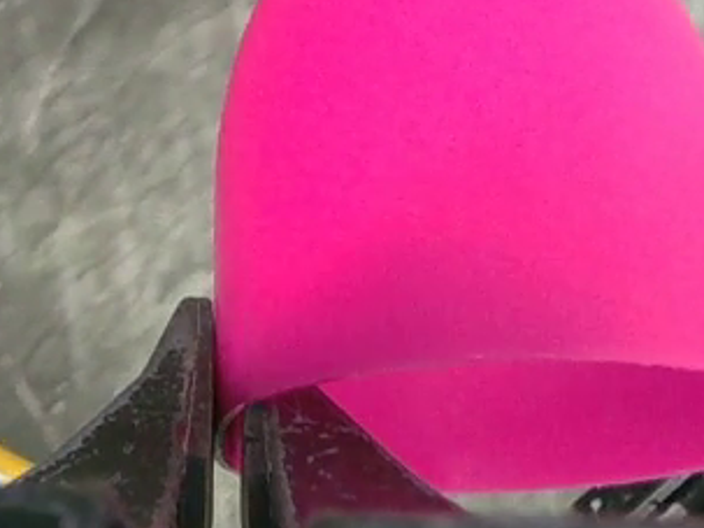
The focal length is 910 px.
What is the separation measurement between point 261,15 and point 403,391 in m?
0.075

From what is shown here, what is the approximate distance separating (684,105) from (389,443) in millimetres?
80

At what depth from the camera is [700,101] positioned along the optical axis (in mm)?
119

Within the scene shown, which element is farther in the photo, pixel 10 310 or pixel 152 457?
pixel 10 310

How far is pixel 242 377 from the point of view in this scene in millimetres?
106

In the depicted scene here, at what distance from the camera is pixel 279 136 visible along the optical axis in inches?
4.51

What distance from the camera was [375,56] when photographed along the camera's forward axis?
0.366 ft

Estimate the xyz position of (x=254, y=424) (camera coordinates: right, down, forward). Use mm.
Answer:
(-11, 17, 97)

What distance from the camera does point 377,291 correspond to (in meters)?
0.098

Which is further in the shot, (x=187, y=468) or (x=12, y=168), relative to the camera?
(x=12, y=168)

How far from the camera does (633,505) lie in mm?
524

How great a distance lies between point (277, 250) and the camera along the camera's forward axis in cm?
10.8

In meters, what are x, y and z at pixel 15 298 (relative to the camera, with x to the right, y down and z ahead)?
(-0.151, 0.016, 0.394)

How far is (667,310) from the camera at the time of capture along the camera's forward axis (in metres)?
0.098

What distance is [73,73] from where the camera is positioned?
1.342ft

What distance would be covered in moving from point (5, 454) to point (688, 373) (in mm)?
196

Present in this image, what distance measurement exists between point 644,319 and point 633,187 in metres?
0.016

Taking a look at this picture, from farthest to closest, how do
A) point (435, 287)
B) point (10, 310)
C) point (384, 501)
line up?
1. point (10, 310)
2. point (435, 287)
3. point (384, 501)

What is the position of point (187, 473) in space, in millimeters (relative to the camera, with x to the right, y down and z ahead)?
(-15, 19, 82)

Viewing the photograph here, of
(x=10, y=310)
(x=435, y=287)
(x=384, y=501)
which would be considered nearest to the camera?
(x=384, y=501)

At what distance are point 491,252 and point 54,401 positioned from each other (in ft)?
1.122

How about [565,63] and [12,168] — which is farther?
[12,168]

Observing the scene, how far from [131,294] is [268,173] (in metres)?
0.316
